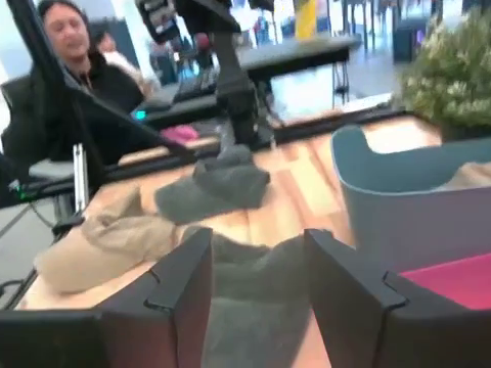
With the gripper at the image centre, which of its sides is more likely to bump the blue bin at (422,225), left or right? -> Right
If a hook dragged the blue bin at (422,225) horizontally until it lined up with the picture's centre, would it move left or right? -> Left
